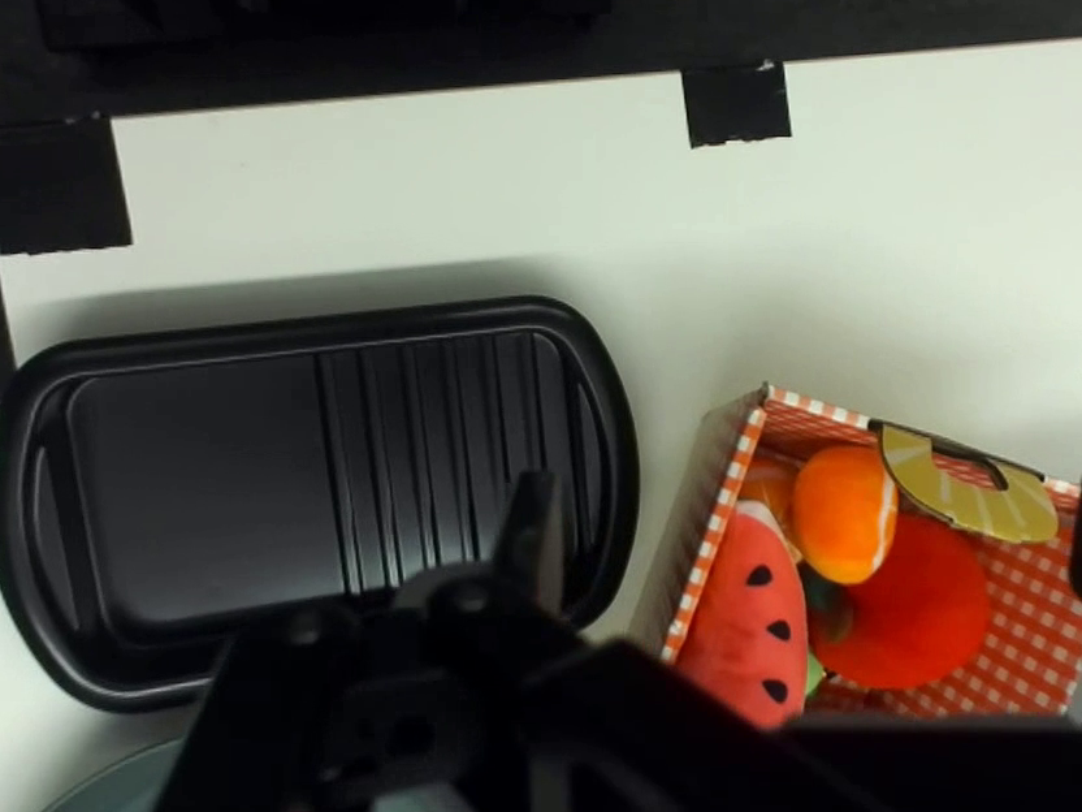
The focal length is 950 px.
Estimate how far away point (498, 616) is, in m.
0.112
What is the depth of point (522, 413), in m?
0.437
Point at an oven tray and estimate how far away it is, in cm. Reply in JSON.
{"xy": [210, 497], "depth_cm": 41.4}
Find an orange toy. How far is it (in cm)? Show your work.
Pixel: (842, 515)
Edges: (844, 444), (844, 584)
Apparent size = 584 - 444 = 140 px
True size: about 5.7 cm
Distance = focal length * true size / apparent size = 950 * 5.7 / 140 = 38.7 cm
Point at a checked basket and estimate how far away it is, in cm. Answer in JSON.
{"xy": [1020, 652], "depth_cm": 40.8}
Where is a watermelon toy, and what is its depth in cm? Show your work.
Pixel: (753, 626)
Edges: (701, 591), (808, 634)
Apparent size = sqrt((808 - 701)^2 + (634 - 591)^2) = 115 px
True size: about 4.4 cm
Distance = focal length * true size / apparent size = 950 * 4.4 / 115 = 36.3 cm
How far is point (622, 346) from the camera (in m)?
0.444
